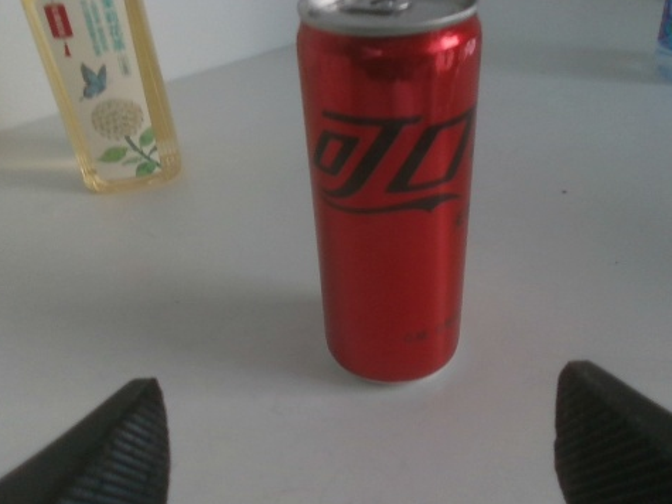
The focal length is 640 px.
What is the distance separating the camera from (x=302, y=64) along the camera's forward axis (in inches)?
7.61

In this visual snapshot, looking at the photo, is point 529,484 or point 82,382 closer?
point 529,484

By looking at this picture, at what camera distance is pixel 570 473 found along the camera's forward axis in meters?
0.11

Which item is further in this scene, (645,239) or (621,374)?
(645,239)

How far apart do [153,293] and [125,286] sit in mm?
18

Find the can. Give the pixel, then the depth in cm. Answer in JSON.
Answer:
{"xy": [389, 183], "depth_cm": 20.0}

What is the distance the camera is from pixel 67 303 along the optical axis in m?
0.32

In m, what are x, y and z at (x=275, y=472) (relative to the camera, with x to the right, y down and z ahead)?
(-0.022, 0.079, 0.229)

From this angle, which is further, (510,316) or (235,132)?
(235,132)

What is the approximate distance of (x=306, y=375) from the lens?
0.27 m

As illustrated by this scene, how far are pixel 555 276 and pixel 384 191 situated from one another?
0.14 meters

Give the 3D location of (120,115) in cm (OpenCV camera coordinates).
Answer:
(-12.3, -7.8, 37.3)

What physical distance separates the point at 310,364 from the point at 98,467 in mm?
185

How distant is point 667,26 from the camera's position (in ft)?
1.54

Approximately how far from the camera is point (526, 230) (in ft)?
1.11

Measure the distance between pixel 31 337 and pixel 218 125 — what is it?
9.01 inches

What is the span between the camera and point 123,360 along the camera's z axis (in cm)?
28.1

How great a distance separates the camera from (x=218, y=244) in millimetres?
351
